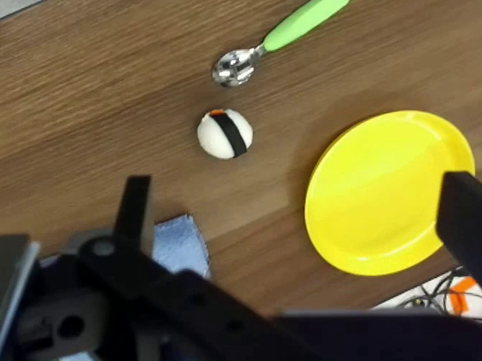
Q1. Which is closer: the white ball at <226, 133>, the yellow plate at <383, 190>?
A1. The white ball

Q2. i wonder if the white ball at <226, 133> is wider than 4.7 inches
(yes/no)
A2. No

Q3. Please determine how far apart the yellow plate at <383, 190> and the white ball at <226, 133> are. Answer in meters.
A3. 0.194 meters

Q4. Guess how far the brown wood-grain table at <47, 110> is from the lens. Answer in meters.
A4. 0.451 meters

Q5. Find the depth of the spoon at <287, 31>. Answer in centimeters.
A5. 45.3 centimeters

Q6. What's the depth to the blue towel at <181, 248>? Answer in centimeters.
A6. 49.0 centimeters

